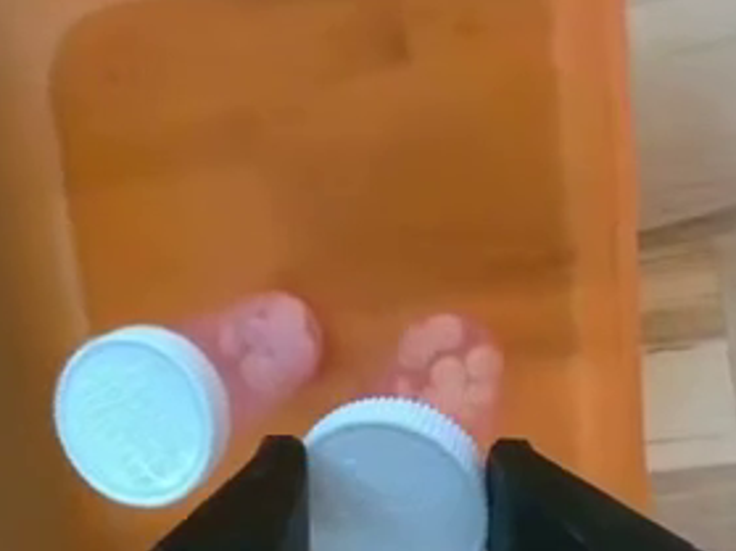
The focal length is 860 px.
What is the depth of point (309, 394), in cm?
18.3
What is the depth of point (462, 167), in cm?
16.5
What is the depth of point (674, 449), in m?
0.17
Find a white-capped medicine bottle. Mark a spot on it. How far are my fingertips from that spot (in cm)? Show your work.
Where the fingertips would meet: at (400, 476), depth ≈ 11.0 cm
White-capped medicine bottle: at (394, 507), depth ≈ 10.4 cm
Forward = object depth - fingertip depth = 10.4 - 11.0 = -0.6 cm
Right of the fingertips ≈ -0.1 cm
Down from the fingertips ≈ 0.3 cm
Distance = sqrt(forward^2 + right^2 + down^2) = sqrt((-0.6)^2 + (-0.1)^2 + 0.3^2) = 0.7 cm
